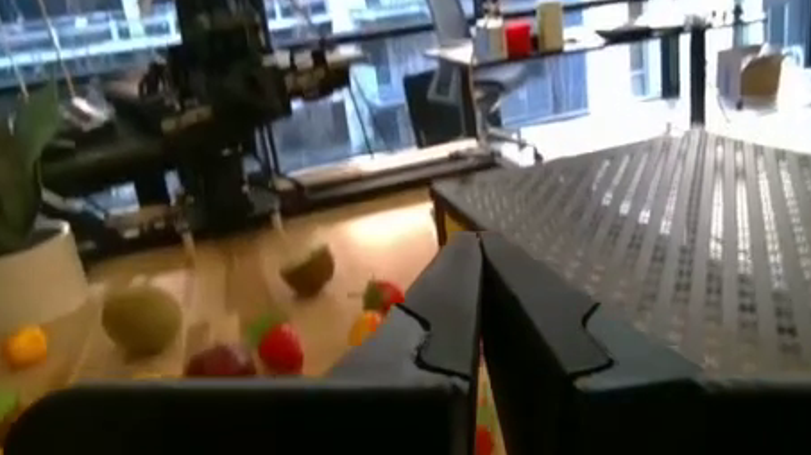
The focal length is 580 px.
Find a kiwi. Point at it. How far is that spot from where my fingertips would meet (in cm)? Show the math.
Where the fingertips would meet: at (488, 252), depth ≈ 10.9 cm
Kiwi: at (142, 319), depth ≈ 47.2 cm
Forward = object depth - fingertip depth = 47.2 - 10.9 = 36.3 cm
Right of the fingertips ≈ -24.7 cm
Down from the fingertips ≈ 11.7 cm
Total distance = sqrt(forward^2 + right^2 + down^2) = sqrt(36.3^2 + (-24.7)^2 + 11.7^2) = 45.4 cm
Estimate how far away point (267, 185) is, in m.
0.789
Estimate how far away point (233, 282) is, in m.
0.590
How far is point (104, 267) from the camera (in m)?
0.669
